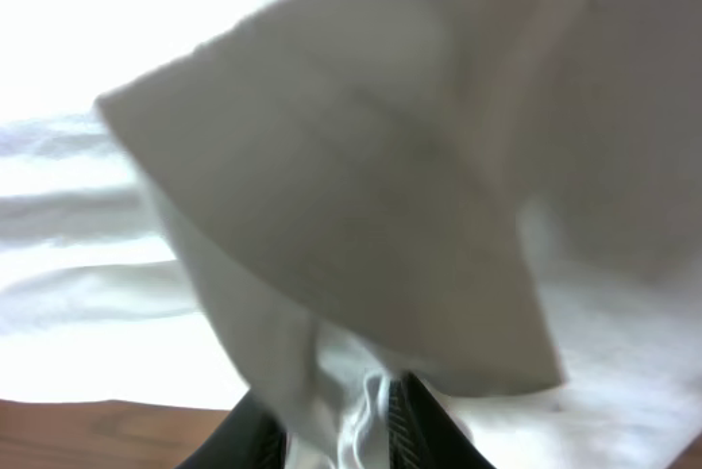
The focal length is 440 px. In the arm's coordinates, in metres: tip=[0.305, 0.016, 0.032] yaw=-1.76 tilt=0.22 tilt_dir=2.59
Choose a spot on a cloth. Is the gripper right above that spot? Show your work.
Cloth: at (587, 102)
Going straight down, the gripper lands at: (350, 278)
Gap right in the image ≈ 0.052 m
Gap up in the image ≈ 0.052 m
Image right, in the arm's axes = (cos(yaw), sin(yaw)) = (cos(-1.76), sin(-1.76)) = (-0.188, -0.982)
Image up, in the arm's axes = (-sin(yaw), cos(yaw)) = (0.982, -0.188)
Move = gap right · image right + gap up · image up = 0.052 · (-0.188, -0.982) + 0.052 · (0.982, -0.188) = (0.041, -0.061) m
New position = tip + move = (0.305, 0.016) + (0.041, -0.061) = (0.346, -0.045) m
Distance to move = √(0.041² + (-0.061)²) = 0.073 m
Lined up (within 0.02 m)? 0.073 ≥ 0.02, so no
